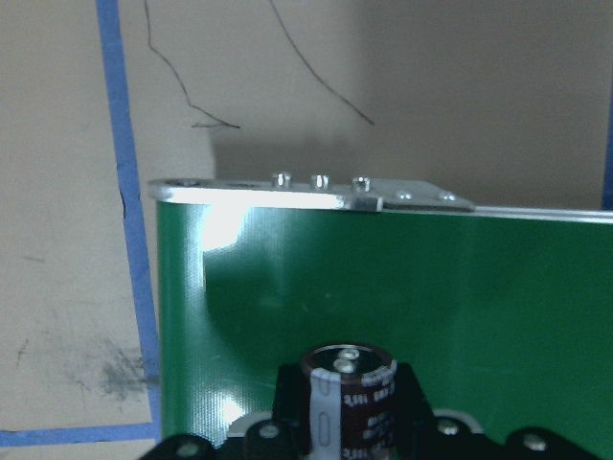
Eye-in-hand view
If I'm looking through this camera, how far away is the capacitor at pixel (348, 407)?
Answer:
13.1 centimetres
